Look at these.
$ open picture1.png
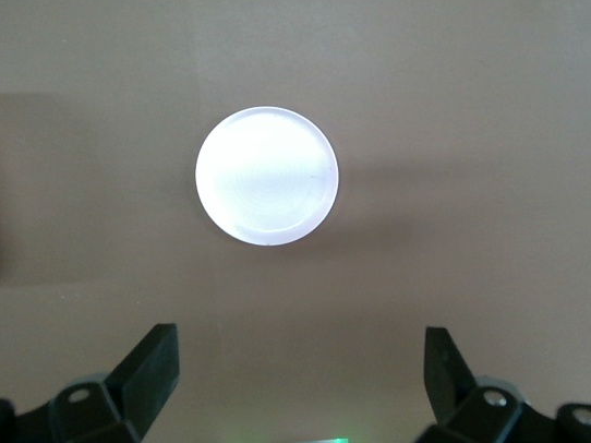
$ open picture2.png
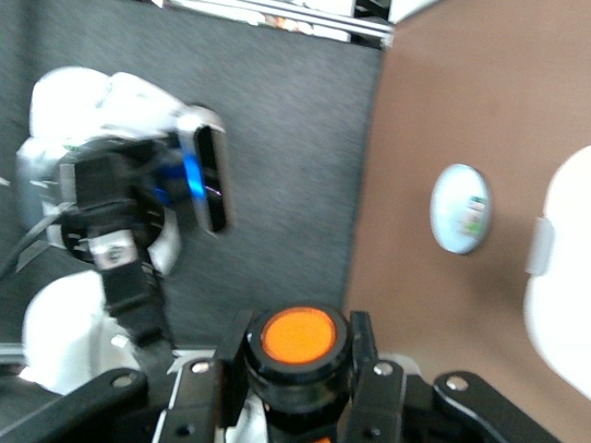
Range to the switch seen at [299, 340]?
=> 5.2 in
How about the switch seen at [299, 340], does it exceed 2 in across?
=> no
